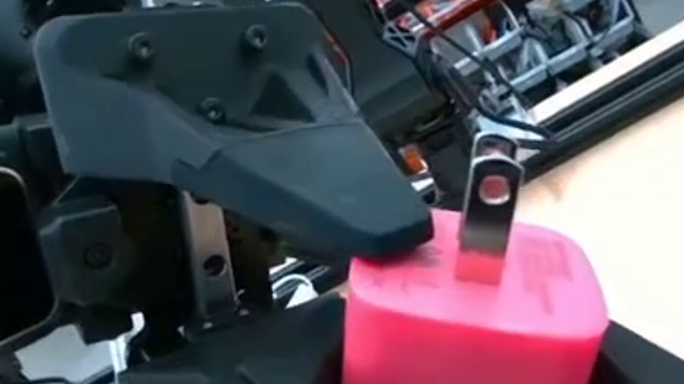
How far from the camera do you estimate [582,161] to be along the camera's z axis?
0.487m

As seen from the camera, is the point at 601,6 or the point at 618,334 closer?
the point at 618,334

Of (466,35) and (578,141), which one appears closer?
(578,141)

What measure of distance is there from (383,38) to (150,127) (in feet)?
1.292

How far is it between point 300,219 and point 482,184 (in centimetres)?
2.7

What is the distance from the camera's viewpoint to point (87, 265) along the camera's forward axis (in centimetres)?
13.9

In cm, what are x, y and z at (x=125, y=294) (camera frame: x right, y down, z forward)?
(-5.3, 2.5, 14.4)

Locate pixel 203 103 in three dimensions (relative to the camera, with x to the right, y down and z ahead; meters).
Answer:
(-0.028, -0.018, 0.123)

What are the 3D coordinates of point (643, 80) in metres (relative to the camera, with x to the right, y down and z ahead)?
(0.278, -0.103, 0.519)

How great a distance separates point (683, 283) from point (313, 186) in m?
0.288

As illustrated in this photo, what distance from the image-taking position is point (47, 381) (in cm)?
73.9

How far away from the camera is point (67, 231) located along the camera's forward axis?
0.442 ft

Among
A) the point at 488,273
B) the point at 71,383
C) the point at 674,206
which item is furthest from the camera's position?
the point at 71,383

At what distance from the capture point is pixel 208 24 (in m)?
0.124

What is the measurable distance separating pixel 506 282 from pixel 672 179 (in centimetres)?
37.1

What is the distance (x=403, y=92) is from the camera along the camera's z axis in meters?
0.494

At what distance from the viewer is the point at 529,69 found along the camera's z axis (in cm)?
202.7

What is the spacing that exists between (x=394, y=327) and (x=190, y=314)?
95 mm

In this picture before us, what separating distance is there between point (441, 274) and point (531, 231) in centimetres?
2.1

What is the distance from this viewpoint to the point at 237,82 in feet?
0.417

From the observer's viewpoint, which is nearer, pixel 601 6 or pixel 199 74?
pixel 199 74

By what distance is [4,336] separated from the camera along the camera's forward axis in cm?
13.5

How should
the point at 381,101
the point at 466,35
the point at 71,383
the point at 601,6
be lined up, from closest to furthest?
the point at 381,101, the point at 71,383, the point at 601,6, the point at 466,35
